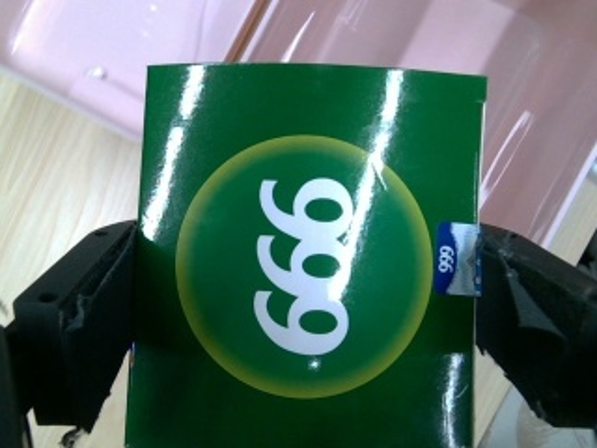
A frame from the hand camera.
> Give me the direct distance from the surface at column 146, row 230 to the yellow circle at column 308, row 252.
Just about 0.033 m.
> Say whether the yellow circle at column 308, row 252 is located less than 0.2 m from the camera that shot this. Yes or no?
Yes.
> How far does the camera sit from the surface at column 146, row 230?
0.079 m.
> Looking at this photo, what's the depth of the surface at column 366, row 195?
Close to 0.077 m.
